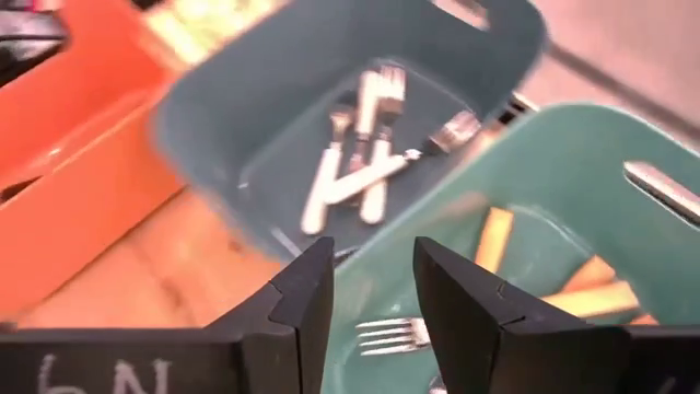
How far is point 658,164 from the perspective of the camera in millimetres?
221

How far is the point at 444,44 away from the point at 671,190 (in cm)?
22.1

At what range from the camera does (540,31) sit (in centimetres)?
25.9

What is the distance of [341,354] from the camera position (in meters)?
0.28

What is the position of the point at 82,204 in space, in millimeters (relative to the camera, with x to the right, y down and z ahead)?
(-204, 8, 271)

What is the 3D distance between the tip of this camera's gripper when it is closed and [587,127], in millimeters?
202

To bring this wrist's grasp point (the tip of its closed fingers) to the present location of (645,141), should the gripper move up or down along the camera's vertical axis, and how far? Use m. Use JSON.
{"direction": "up", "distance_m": 0.051}

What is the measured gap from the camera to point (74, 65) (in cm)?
35.8

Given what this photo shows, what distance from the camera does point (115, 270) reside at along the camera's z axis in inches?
12.96

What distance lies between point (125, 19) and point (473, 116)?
34.1cm

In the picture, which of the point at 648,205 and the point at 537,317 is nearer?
the point at 537,317

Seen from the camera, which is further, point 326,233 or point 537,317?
point 326,233

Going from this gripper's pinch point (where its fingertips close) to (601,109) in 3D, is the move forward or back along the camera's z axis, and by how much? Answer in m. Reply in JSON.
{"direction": "forward", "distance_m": 0.113}

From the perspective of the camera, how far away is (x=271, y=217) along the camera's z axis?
0.34m

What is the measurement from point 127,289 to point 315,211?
0.18m

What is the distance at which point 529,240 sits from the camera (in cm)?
30.4

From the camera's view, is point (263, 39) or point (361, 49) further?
point (361, 49)

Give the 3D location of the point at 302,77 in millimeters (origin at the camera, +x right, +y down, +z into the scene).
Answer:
(-44, -114, 348)

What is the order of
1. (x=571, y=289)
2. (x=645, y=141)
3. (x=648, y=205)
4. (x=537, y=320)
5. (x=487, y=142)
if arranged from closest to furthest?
(x=537, y=320), (x=645, y=141), (x=648, y=205), (x=571, y=289), (x=487, y=142)

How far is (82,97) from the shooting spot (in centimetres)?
37.9

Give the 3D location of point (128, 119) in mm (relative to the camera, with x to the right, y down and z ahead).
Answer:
(-155, -52, 250)

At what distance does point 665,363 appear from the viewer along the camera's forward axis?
0.04 m

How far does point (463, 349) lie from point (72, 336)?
0.224 feet

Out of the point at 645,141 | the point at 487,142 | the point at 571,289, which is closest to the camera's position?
the point at 645,141

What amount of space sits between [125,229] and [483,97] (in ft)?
1.19

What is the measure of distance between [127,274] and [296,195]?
0.565 ft

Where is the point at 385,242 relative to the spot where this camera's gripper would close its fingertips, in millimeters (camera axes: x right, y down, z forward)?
(11, 9, 96)
